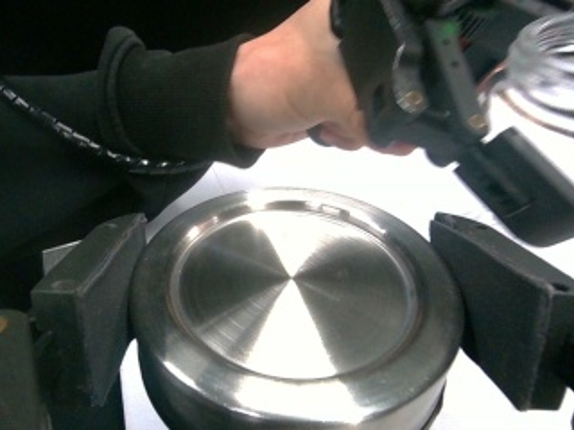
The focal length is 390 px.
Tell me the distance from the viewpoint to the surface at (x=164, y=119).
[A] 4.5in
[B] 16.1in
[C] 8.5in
C
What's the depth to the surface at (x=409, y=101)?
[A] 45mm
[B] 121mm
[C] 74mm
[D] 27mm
B
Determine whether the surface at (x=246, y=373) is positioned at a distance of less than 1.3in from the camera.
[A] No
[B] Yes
A
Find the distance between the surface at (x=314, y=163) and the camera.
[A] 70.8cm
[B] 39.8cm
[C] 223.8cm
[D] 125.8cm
B
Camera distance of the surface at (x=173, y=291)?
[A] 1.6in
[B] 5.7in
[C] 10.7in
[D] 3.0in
D
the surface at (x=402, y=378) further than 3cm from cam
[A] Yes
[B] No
A
